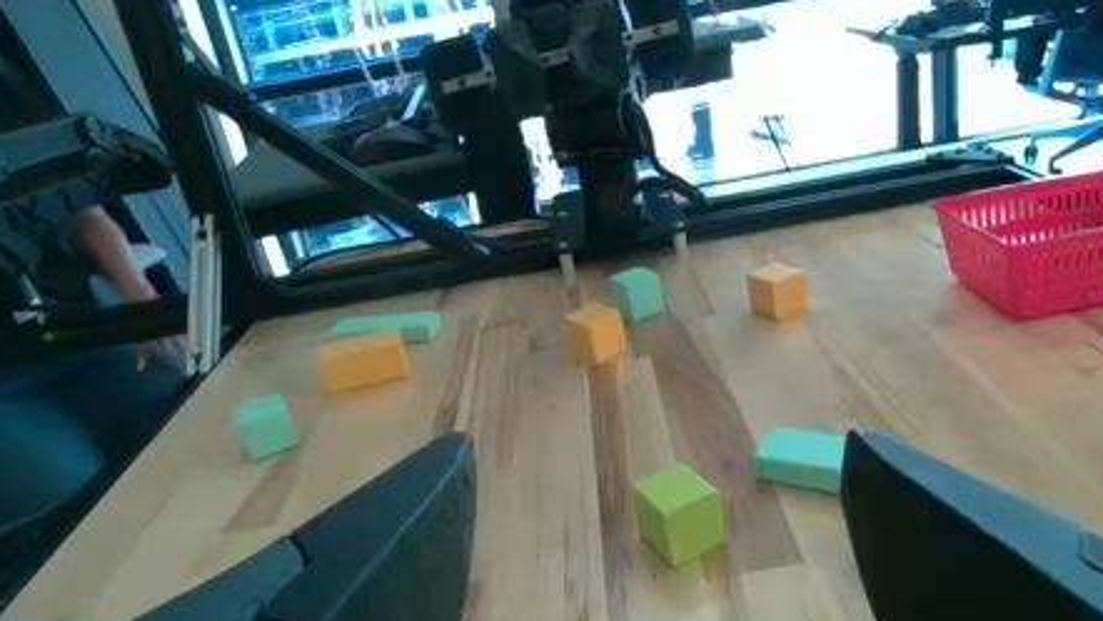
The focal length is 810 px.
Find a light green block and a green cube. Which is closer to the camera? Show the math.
Light green block: pixel (430, 325), depth: about 66.7 cm
Green cube: pixel (268, 432), depth: about 52.5 cm
Depths: 52.5 < 66.7
Closer to the camera: green cube
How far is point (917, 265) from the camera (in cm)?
63.5
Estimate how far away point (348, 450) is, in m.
0.515
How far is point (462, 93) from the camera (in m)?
0.582
